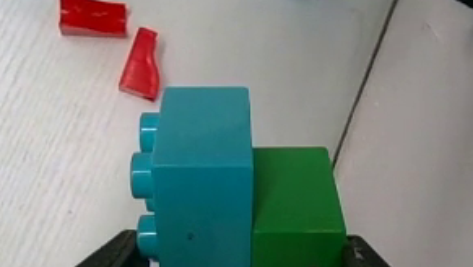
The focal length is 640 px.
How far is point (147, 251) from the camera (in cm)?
13.2
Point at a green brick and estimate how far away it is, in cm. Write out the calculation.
Pixel: (299, 223)
Endpoints: (252, 240), (343, 242)
Span in pixels = sqrt((343 - 252)^2 + (242 - 240)^2) = 91 px
Real span ≈ 1.9 cm
Depth = focal length * real span / span in pixels = 640 * 1.9 / 91 = 13.4 cm
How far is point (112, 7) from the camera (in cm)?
32.2
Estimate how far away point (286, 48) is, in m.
0.35
